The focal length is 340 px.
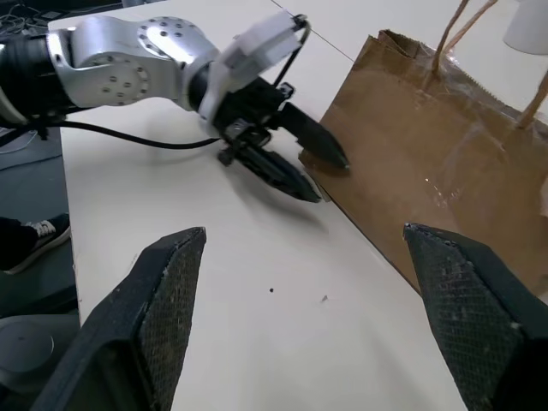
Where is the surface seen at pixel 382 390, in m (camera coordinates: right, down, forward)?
(0.069, 0.112, 0.204)

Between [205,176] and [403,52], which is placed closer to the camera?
[403,52]

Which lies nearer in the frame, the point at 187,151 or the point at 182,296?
the point at 182,296

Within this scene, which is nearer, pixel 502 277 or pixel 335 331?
pixel 502 277

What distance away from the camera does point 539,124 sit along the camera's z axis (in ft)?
0.592

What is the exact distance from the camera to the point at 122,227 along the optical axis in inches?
11.40

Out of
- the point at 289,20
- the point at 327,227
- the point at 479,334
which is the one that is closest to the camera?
the point at 479,334

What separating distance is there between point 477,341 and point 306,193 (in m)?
0.208

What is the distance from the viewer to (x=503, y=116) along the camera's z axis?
193 millimetres

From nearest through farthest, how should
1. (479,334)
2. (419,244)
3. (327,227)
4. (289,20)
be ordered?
(479,334) → (419,244) → (289,20) → (327,227)

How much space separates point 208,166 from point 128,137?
0.088 meters

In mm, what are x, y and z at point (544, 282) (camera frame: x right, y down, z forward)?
(155, 43, 188)

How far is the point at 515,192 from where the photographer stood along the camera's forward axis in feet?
0.627

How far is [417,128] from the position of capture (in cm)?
23.7

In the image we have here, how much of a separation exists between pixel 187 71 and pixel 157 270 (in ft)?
0.768

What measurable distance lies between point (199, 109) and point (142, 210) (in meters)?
0.102

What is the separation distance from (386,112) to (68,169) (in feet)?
0.983

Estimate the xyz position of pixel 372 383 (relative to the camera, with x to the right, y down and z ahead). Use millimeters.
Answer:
(64, 109, 207)

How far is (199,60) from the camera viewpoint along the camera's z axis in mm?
267

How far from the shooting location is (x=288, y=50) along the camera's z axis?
21.9cm

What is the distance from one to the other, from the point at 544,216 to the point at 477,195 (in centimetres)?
3.6

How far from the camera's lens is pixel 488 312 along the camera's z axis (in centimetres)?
6.4

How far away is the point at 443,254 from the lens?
81 millimetres
